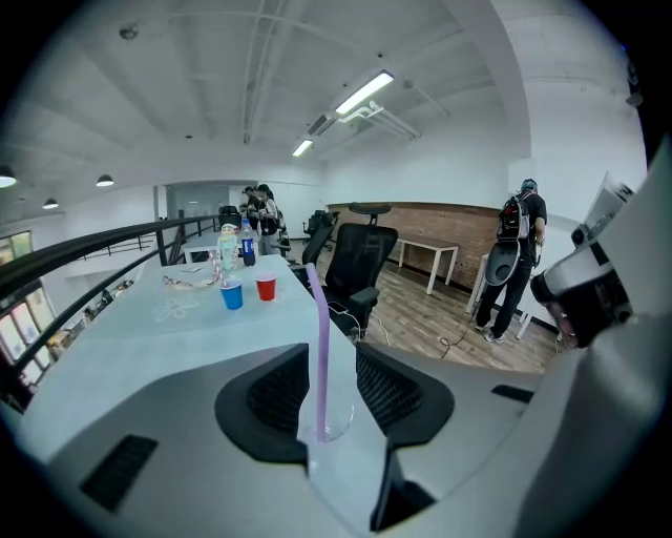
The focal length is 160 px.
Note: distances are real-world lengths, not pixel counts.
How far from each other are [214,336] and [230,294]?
0.13 meters

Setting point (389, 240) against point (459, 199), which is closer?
point (389, 240)

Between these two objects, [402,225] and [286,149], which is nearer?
[402,225]

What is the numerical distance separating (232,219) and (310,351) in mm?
3646

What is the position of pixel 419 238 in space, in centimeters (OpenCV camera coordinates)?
(161.1, -55.5, 280.8)

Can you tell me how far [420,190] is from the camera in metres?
2.79

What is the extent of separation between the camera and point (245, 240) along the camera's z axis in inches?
29.23

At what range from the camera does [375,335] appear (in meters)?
1.47

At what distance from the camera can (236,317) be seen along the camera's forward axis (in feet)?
1.29

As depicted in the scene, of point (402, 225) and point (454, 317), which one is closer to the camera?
point (454, 317)

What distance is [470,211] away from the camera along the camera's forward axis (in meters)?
2.11

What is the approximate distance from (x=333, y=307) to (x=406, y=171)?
3.35 metres

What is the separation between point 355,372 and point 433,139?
12.405 ft

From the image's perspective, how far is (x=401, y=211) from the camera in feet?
11.03

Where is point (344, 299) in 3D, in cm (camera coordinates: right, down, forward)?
(7.6, 25.9, 122.2)

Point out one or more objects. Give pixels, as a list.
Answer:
- purple straw (323, 334)

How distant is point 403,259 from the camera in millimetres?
3502

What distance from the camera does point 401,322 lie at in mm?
1681
